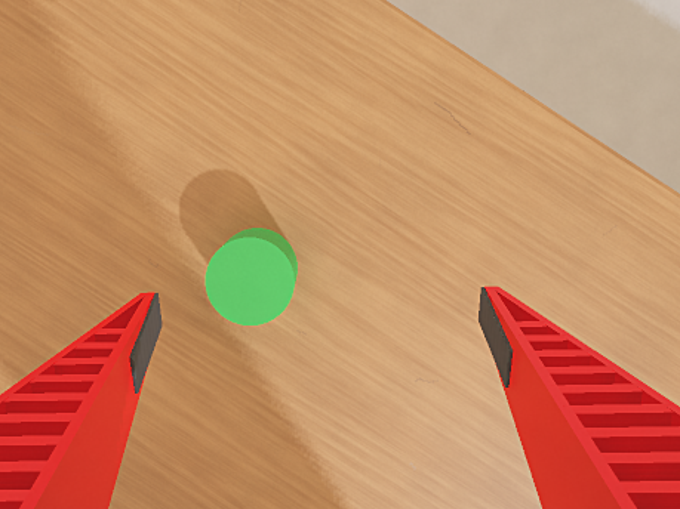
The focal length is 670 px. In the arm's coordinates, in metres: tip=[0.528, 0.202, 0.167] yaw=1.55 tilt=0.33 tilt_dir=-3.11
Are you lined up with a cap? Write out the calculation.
Cap: at (252, 277)
Where the gripper would land: (322, 239)
Gap right in the image ≈ -0.027 m
Gap up in the image ≈ -0.010 m
Image right, in the arm's axes = (cos(yaw), sin(yaw)) = (cos(1.55), sin(1.55)) = (0.021, 1.000)
Image up, in the arm's axes = (-sin(yaw), cos(yaw)) = (-1.000, 0.021)
Move = gap right × image right + gap up × image up = -0.027 × (0.021, 1.000) + (-0.010) × (-1.000, 0.021) = (0.009, -0.027) m
Goal = tip + move = (0.528, 0.202) + (0.009, -0.027) = (0.537, 0.175) m
Length of the move = √(0.009² + (-0.027)²) = 0.028 m
Lined up (within 0.02 m)? 0.028 ≥ 0.02, so no
